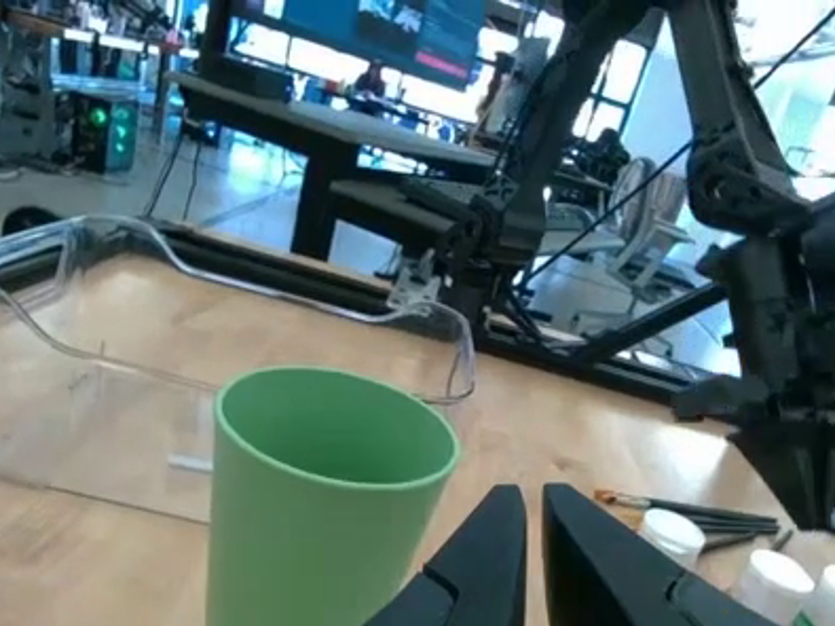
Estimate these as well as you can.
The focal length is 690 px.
1. Question for the scene: gripper goes 10 cm ahead in its facing direction — is the green cup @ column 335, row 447 still beyond it? Reply YES or NO.
YES
2. side-to-side offset of the green cup from fingertips
Report lengths in cm. Digits only. Positive means right.
-6
